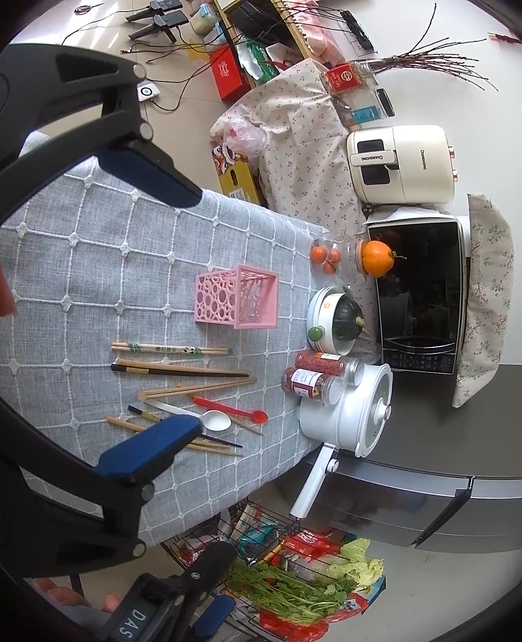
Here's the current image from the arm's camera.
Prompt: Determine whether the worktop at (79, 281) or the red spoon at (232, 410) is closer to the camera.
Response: worktop

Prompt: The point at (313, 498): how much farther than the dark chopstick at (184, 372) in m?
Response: 0.116

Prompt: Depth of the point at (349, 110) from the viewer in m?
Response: 0.485

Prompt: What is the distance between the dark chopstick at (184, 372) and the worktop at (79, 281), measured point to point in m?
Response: 0.189

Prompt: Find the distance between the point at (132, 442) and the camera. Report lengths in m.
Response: 0.075

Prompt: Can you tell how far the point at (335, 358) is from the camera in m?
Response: 0.494

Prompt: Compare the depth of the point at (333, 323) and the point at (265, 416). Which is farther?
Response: point at (333, 323)

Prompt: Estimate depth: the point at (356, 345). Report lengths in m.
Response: 0.796

